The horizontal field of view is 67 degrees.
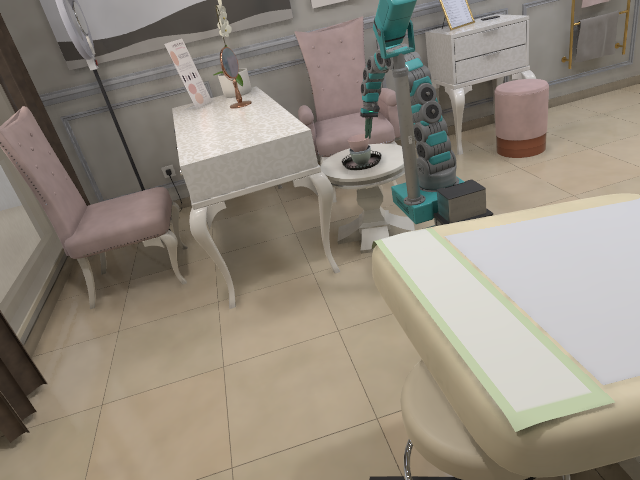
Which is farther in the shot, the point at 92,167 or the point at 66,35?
the point at 92,167

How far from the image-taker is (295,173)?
85.15 inches

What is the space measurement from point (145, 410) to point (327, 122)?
216.2 centimetres

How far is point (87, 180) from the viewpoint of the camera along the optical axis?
3401 mm

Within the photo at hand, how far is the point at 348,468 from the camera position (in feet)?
4.881

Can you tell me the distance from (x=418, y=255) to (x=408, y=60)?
1083 mm

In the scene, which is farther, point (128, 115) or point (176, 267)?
point (128, 115)

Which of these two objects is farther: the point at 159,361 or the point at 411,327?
the point at 159,361

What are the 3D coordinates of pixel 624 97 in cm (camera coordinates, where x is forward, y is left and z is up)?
(386.3, -244.1, 114.3)

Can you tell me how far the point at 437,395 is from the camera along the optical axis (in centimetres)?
107.3

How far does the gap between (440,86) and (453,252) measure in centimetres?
285.7

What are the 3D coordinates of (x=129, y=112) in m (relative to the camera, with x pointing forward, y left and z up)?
(3.271, 1.293, 0.866)

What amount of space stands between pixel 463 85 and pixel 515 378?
2861 millimetres

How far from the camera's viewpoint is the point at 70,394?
204.1cm

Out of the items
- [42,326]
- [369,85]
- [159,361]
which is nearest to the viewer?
[159,361]

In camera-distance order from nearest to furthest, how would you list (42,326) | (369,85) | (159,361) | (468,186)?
(468,186), (159,361), (369,85), (42,326)

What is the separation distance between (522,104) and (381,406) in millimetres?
2268

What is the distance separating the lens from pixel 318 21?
3296 mm

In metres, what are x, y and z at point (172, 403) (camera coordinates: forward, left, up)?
(1.878, 0.575, -0.637)

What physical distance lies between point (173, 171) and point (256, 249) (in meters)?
1.105

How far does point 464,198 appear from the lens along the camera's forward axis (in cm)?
185.1

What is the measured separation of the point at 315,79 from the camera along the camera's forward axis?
3270 mm

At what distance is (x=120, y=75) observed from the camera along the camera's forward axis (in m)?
3.160
